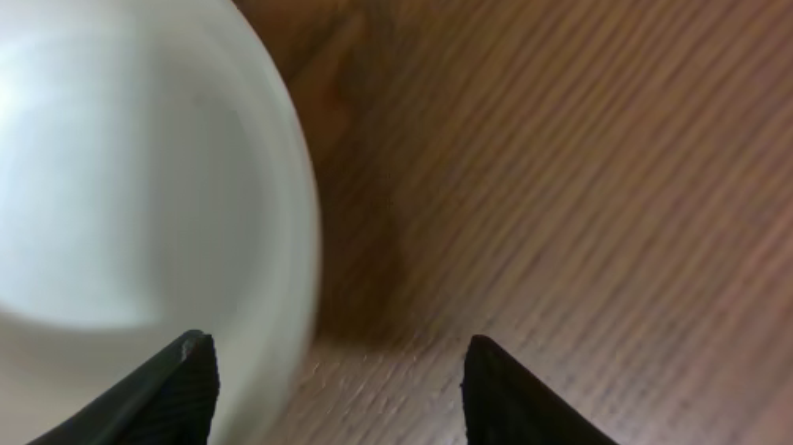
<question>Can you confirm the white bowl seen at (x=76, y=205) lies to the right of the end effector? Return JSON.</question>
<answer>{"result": false}</answer>
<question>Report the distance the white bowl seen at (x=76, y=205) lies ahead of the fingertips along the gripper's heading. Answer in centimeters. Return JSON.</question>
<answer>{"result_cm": 4.4}</answer>
